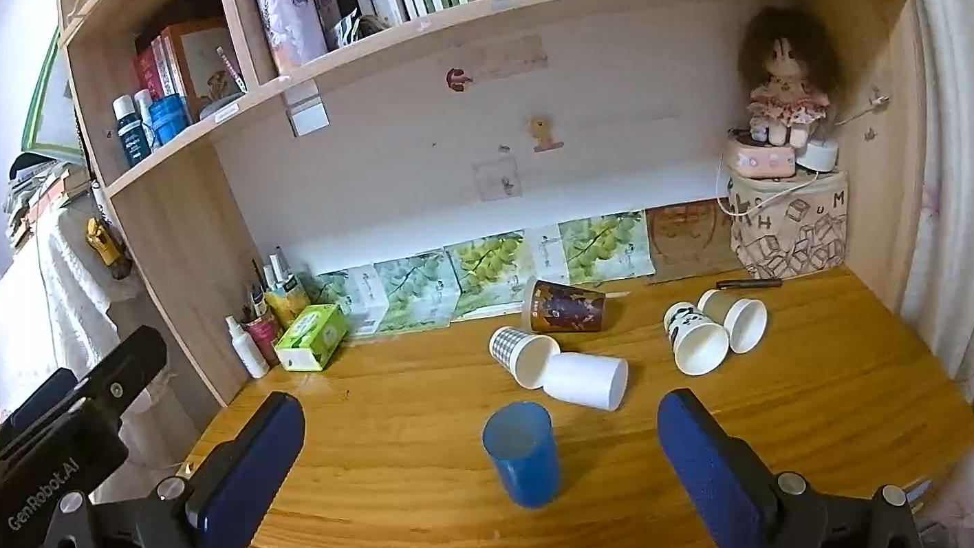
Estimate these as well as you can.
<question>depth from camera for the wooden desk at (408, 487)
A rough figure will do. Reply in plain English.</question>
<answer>Looks like 0.43 m.</answer>
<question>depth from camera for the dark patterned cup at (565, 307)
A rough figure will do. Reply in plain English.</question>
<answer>Looks like 0.57 m.</answer>
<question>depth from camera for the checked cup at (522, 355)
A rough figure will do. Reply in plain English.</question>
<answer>Looks like 0.50 m.</answer>
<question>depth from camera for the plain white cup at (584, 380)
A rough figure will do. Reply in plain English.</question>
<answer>Looks like 0.45 m.</answer>
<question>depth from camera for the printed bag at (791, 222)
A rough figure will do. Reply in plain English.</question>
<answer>Looks like 0.50 m.</answer>
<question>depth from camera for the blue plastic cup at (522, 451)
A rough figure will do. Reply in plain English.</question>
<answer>Looks like 0.33 m.</answer>
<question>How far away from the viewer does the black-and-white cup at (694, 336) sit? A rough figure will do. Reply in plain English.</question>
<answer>It's roughly 0.44 m from the lens.</answer>
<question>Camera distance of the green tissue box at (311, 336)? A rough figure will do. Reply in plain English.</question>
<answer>Somewhere near 0.68 m.</answer>
